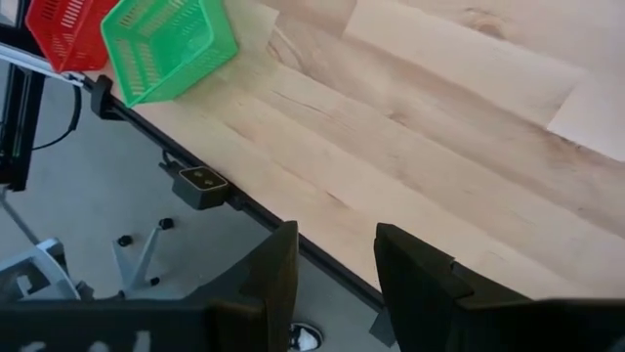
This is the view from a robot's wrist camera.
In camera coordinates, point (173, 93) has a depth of 15in.
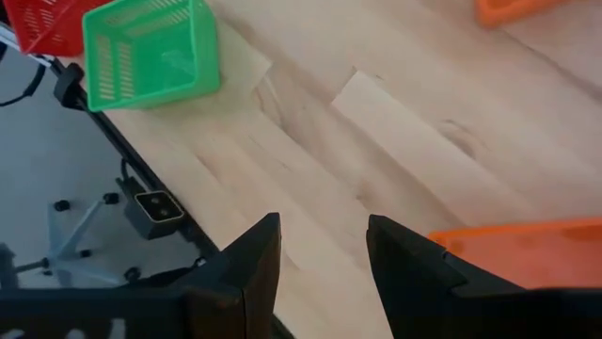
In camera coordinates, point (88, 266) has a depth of 60in.
